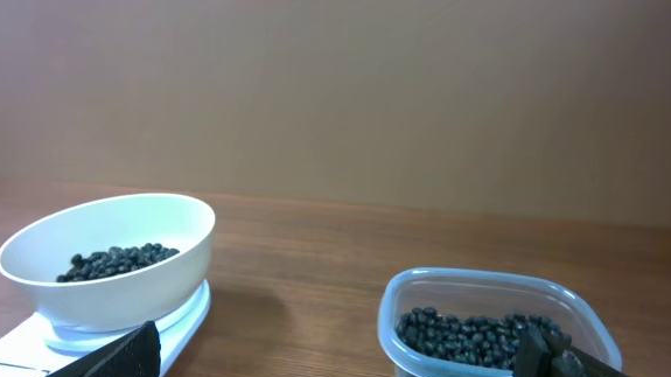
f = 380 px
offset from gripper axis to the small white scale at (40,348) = left by 254 millimeters; down by 164 millimeters
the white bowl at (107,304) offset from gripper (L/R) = left by 176 millimeters
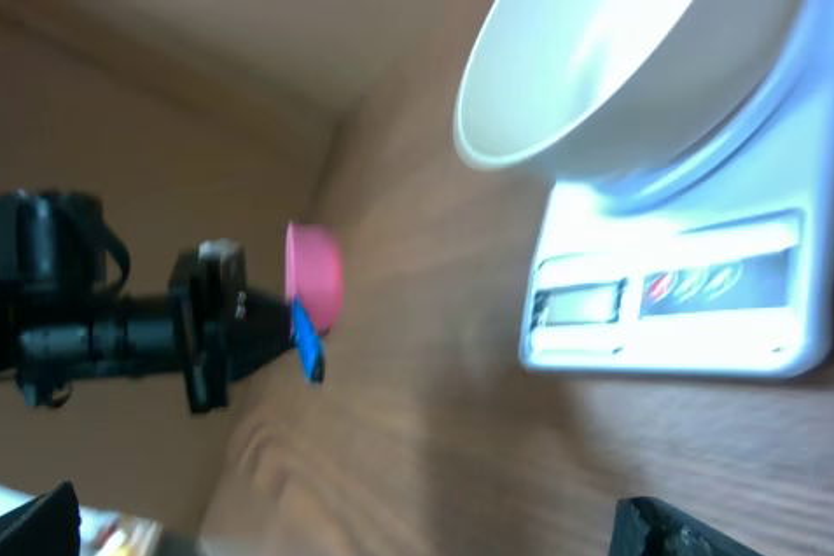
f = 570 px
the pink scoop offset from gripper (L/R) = left by 26 millimeters
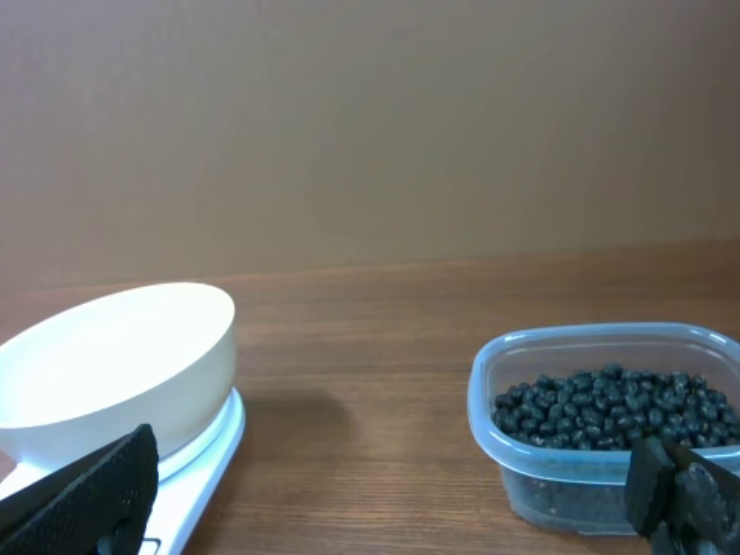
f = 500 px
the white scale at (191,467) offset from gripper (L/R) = left by 137 millimeters
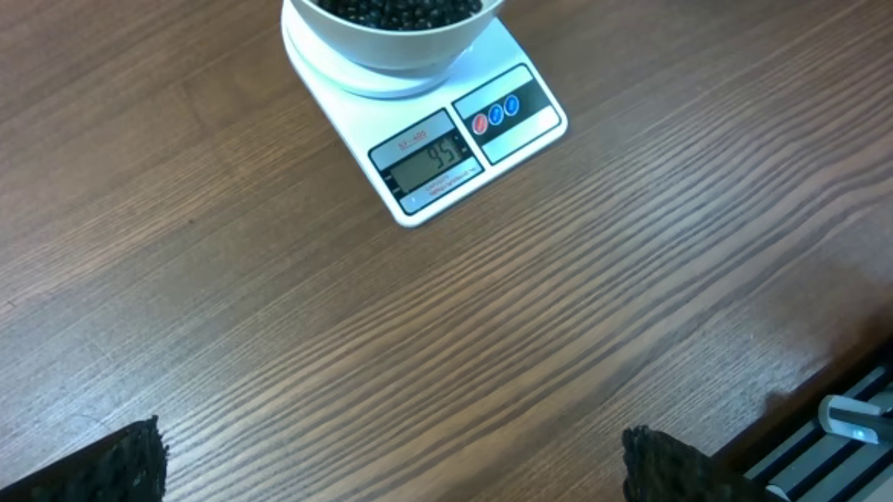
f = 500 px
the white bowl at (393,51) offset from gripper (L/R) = left by 8 millimeters
